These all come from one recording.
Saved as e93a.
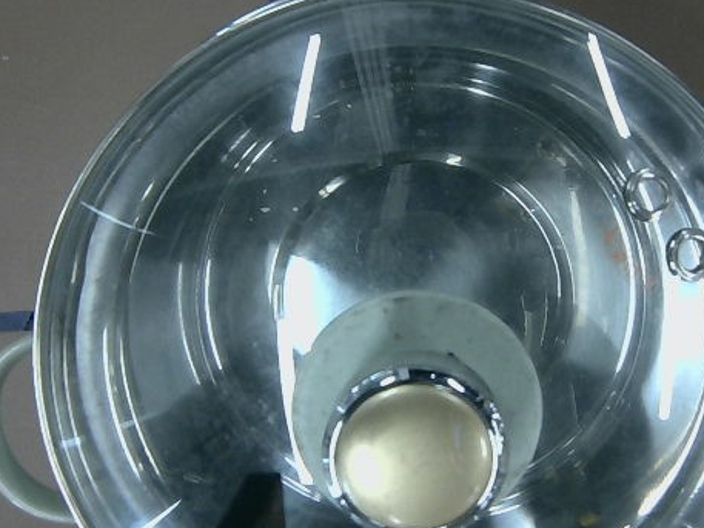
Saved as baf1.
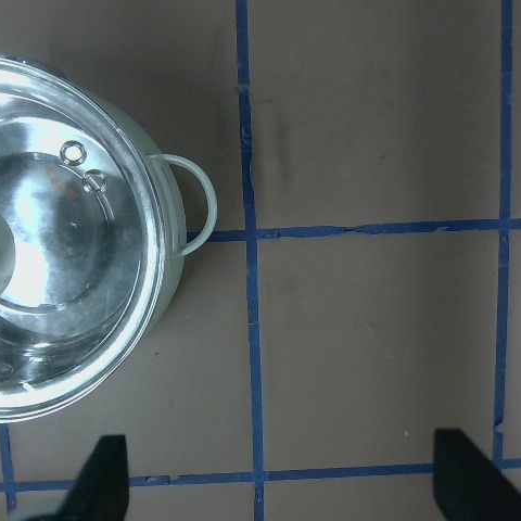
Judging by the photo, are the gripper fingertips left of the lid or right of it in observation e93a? Left
